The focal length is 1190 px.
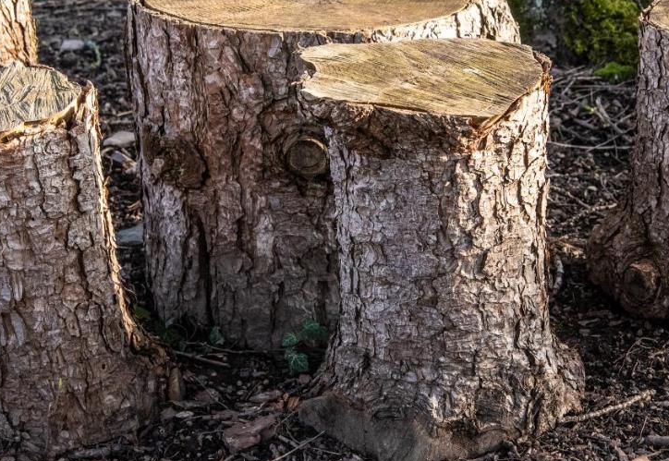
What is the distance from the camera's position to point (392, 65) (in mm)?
2878

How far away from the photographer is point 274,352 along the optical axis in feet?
11.8

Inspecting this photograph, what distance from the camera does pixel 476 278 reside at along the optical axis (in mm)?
2868

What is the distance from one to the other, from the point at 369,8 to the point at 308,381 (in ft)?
3.53

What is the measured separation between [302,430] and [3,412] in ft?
2.60

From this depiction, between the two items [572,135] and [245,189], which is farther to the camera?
[572,135]

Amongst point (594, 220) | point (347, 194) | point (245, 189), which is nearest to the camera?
point (347, 194)

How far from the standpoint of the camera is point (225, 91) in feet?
10.7

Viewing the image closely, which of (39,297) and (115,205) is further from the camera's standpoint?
(115,205)

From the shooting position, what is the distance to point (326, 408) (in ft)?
10.3

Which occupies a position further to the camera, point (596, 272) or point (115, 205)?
point (115, 205)

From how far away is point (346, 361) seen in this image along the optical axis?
3072mm

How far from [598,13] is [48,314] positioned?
2.91m

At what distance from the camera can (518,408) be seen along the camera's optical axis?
10.00ft

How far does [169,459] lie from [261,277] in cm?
61

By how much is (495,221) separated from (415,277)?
235mm

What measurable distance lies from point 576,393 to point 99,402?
4.21ft

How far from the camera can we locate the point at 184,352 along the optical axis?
11.8 ft

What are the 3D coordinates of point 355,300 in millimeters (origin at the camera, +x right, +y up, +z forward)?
(52, -176, 2973)

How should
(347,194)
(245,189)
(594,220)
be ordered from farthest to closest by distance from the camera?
(594,220)
(245,189)
(347,194)

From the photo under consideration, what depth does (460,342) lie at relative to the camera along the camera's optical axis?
115 inches

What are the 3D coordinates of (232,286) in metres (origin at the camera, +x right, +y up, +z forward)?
(-0.30, -0.17, 3.55)

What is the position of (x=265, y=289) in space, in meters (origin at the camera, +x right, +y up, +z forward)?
(-0.20, -0.17, 3.52)
